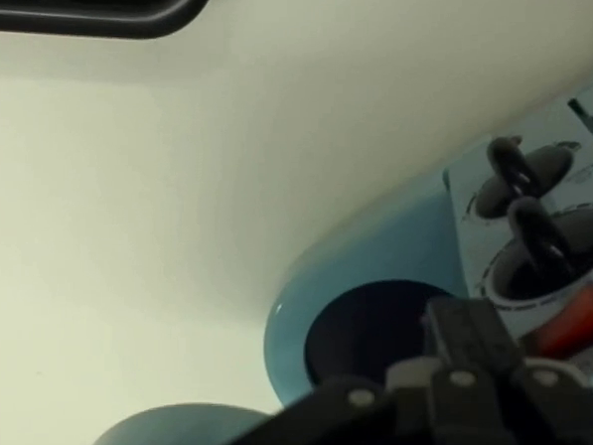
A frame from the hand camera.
- Can you estimate how far the table near (79, 193) is from point (585, 68), in centimeters?
- 24.5 cm
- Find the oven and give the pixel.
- not found
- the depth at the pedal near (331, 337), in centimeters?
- no pedal in view
